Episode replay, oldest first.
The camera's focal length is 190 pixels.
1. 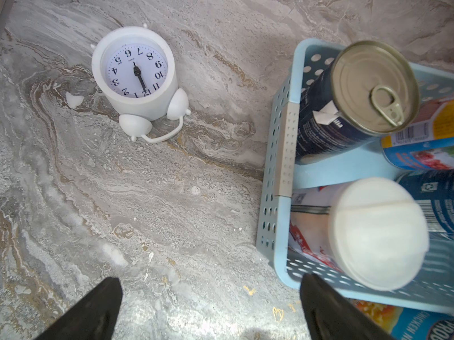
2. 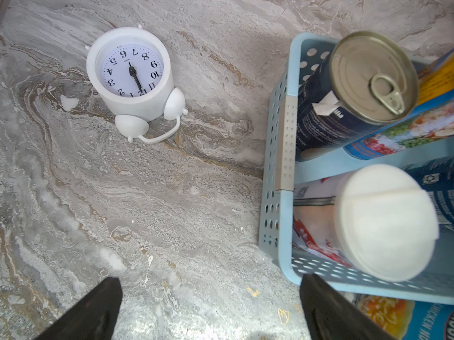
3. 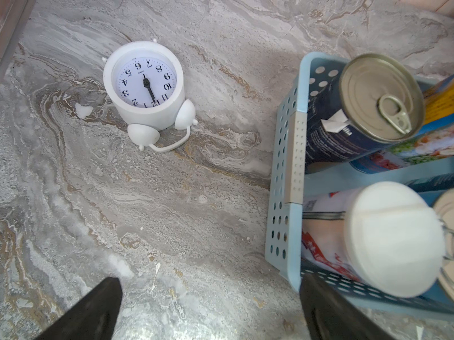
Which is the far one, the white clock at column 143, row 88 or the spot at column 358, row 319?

the white clock at column 143, row 88

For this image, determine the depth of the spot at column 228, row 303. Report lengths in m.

0.210 metres

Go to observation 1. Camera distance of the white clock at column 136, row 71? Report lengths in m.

0.202 metres

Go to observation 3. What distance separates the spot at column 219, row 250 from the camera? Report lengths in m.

0.220 metres

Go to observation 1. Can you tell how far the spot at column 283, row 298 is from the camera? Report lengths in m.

0.229 metres

